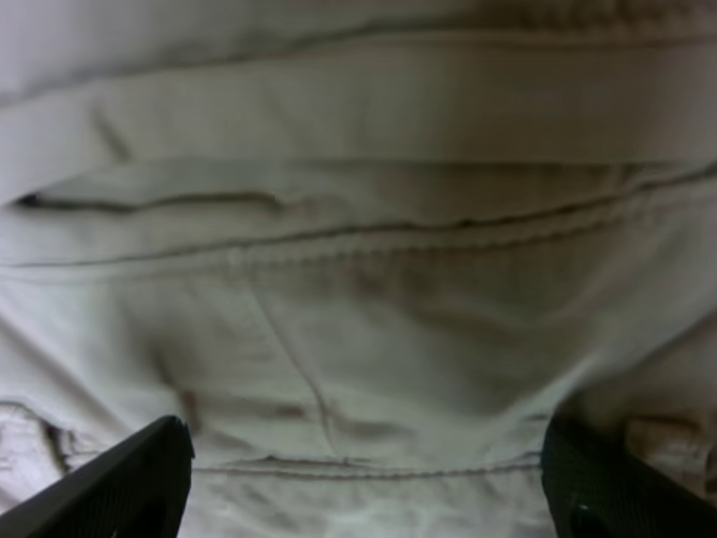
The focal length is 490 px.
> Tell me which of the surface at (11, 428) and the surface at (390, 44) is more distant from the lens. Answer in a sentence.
The farther one is the surface at (11, 428).
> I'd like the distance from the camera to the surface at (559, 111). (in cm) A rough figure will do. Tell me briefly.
Roughly 6 cm from the viewpoint.
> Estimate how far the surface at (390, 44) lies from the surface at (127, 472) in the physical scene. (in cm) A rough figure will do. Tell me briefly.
Approximately 7 cm.
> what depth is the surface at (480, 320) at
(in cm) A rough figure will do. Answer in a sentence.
I'd estimate 8 cm.
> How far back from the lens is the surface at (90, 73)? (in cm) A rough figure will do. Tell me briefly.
Somewhere near 7 cm.
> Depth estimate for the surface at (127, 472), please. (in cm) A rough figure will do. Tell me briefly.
Close to 7 cm.
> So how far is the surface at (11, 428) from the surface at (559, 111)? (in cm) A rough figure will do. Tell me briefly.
approx 12 cm
